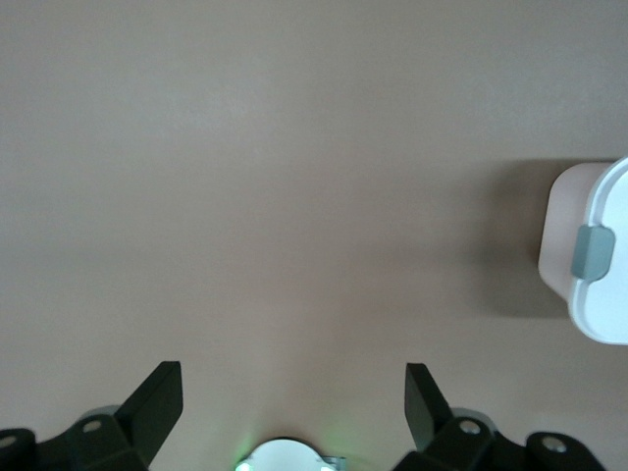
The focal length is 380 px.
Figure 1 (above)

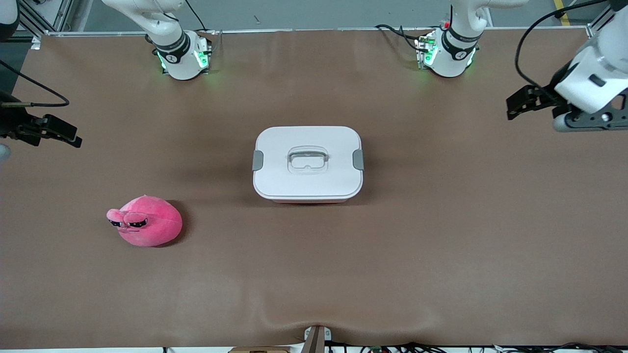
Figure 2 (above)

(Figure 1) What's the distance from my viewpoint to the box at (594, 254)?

17.2 inches

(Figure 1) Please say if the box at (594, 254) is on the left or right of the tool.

right

